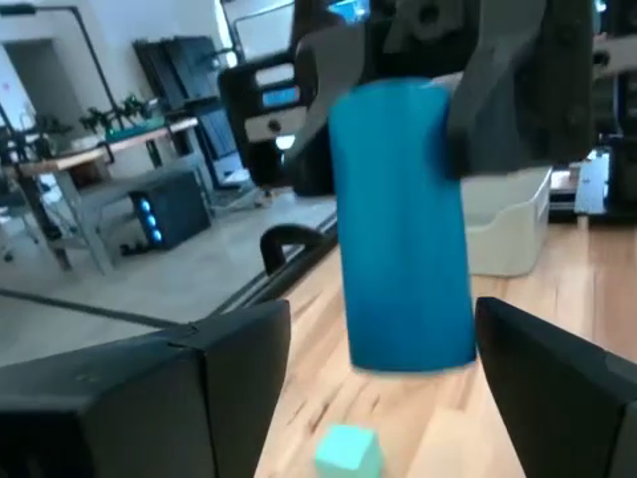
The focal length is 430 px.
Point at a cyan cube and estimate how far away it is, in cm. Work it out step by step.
Location: (351, 458)
Opposite edges: (316, 451), (380, 451)
Apparent span = 380 - 316 = 64 px
Actual span ≈ 4.0 cm
Distance from the camera = focal length × actual span / apparent span = 430 × 4.0 / 64 = 26.9 cm
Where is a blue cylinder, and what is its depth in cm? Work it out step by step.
Location: (400, 217)
Opposite edges: (387, 80), (414, 371)
Apparent span = √((414 - 387)² + (371 - 80)²) = 292 px
Actual span ≈ 6.4 cm
Distance from the camera = focal length × actual span / apparent span = 430 × 6.4 / 292 = 9.4 cm
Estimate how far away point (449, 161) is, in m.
0.098
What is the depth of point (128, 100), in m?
3.482
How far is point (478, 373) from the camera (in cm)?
33.5
